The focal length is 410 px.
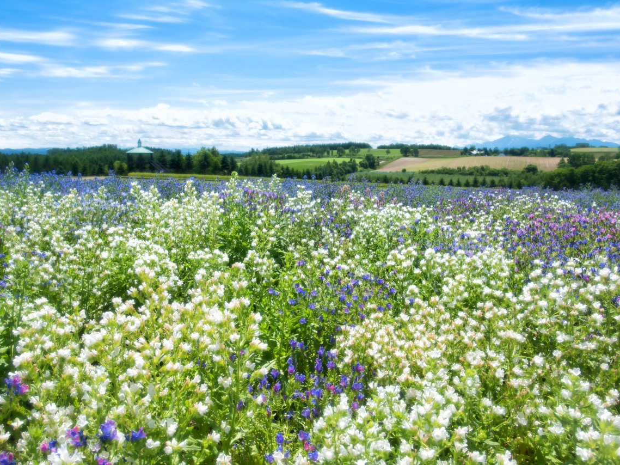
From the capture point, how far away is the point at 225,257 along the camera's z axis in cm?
516

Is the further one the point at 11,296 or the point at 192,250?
the point at 192,250

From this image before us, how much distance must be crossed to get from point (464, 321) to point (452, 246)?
271 cm

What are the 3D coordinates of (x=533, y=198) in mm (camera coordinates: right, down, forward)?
(7837, -1190, 14222)

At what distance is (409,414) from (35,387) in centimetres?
256

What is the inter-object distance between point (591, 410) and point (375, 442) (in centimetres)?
145

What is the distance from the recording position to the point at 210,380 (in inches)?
122

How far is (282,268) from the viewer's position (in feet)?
20.5

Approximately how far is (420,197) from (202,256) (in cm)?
1167

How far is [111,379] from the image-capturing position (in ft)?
9.26

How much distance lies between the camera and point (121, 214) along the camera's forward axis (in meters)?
9.60

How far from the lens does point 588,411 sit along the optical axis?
2.60m

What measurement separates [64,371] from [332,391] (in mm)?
2060

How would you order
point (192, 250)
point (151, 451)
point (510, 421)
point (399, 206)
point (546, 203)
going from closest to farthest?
1. point (151, 451)
2. point (510, 421)
3. point (192, 250)
4. point (399, 206)
5. point (546, 203)

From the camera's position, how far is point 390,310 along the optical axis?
4730 mm

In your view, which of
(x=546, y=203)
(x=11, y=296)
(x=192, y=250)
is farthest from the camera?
(x=546, y=203)

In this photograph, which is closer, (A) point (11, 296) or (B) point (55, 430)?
(B) point (55, 430)

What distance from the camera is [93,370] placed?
2.90 metres

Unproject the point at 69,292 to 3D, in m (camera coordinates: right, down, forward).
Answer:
(-2.90, 0.72, 4.90)

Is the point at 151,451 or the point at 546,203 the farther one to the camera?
the point at 546,203

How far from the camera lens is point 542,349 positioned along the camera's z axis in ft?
14.1

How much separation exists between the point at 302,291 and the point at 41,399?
272cm

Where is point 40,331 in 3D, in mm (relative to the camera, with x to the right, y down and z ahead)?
(-2086, 763, 3138)
